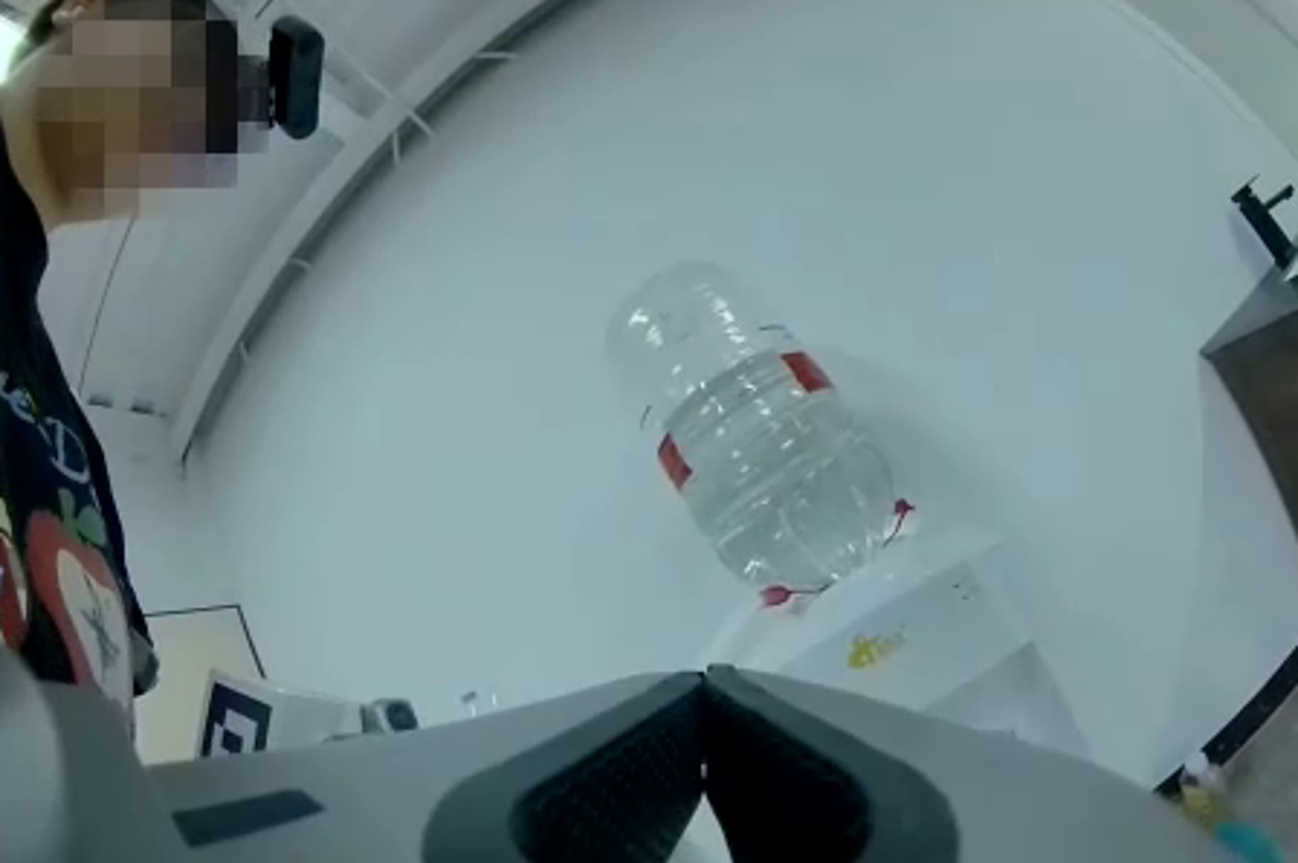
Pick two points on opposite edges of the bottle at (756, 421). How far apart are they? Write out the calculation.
Actual size ≈ 22.1 cm
Edge pixels: (672, 484), (821, 373)
Size in the image = sqrt((821 - 672)^2 + (484 - 373)^2) = 186 px
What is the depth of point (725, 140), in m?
0.860
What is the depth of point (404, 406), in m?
1.030
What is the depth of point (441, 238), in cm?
107.5
